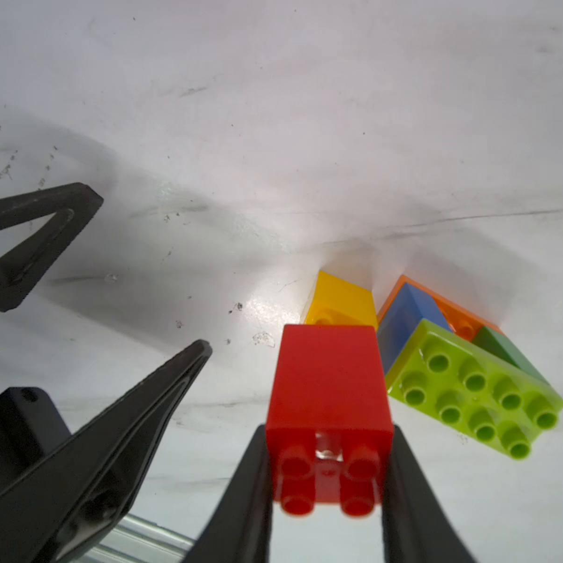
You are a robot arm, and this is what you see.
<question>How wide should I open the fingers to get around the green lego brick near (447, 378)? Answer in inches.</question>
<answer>I'd estimate 1.2 inches.</answer>
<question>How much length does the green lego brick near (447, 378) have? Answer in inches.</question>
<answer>I'd say 2.5 inches.</answer>
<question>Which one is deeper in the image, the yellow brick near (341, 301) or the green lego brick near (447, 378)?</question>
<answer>The yellow brick is deeper.</answer>
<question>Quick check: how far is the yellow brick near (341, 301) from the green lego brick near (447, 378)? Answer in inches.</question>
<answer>Close to 2.2 inches.</answer>
